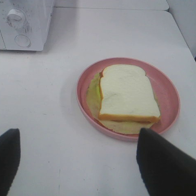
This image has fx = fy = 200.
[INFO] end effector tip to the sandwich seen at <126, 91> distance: 29.2 cm
